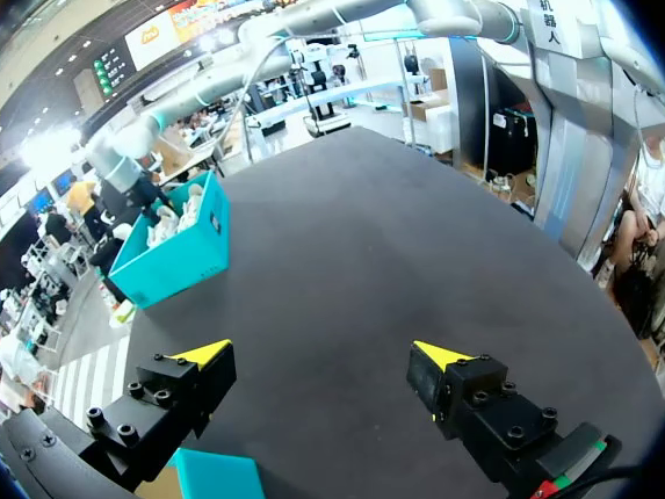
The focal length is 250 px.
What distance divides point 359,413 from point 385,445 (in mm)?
57

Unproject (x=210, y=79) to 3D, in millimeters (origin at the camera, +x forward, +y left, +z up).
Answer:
(458, 305, 437)

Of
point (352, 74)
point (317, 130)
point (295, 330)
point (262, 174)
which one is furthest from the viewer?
point (352, 74)

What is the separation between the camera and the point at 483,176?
1782mm

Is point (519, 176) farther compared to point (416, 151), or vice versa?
point (519, 176)

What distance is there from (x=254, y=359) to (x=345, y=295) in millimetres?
184

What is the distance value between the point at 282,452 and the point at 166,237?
590mm

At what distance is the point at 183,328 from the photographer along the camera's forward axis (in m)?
0.427

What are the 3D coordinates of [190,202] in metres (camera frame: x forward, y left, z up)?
(0.627, 0.414, 0.140)

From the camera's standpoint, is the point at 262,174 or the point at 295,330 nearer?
the point at 295,330

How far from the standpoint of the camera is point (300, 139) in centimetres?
357.1

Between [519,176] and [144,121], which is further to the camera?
[519,176]

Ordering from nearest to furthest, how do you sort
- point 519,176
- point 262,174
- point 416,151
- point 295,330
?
1. point 295,330
2. point 416,151
3. point 262,174
4. point 519,176

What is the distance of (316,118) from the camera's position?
3046 mm

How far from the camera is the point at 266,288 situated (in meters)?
0.460

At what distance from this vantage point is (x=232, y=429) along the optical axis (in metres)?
0.265

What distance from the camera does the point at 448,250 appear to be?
41.7 centimetres

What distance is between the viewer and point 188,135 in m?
3.377

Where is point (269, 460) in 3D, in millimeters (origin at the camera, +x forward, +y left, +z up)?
(227, 80, -278)

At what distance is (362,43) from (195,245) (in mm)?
4785

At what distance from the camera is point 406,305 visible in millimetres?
361

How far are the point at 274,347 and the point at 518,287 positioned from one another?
41.4cm
